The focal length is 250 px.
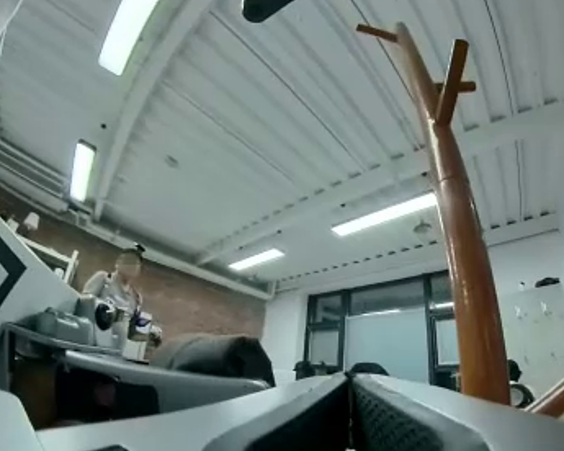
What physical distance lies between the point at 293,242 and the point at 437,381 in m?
3.062

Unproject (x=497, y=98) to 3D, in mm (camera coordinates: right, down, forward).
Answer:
(1592, -1068, 1358)

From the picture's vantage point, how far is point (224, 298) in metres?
5.113

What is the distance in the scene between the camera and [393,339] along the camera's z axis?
3.402 m

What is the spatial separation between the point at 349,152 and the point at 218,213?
2085 millimetres

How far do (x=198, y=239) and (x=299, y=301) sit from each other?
2250 millimetres

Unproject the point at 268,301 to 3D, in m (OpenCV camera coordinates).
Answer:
(-0.333, 1.699, 5.493)

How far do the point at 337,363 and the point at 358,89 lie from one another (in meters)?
4.110

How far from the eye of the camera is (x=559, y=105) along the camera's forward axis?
1076 millimetres

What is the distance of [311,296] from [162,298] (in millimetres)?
2859

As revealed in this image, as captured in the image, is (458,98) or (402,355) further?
(402,355)

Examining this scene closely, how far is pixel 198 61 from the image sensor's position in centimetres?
178.3

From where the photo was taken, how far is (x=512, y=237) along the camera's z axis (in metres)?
2.350

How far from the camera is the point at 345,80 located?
1689 millimetres

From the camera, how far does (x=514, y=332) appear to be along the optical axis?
164.9cm

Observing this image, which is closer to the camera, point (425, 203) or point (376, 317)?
point (425, 203)

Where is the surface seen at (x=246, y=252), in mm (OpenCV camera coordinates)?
(-625, 458, 4332)

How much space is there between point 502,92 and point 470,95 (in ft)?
0.896

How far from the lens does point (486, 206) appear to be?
2.358 metres

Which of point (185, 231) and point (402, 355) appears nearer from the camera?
point (402, 355)

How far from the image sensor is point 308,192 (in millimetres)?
2847

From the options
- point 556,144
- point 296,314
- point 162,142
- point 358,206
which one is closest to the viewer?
point 556,144

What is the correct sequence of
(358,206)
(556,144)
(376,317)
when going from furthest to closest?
(376,317), (358,206), (556,144)
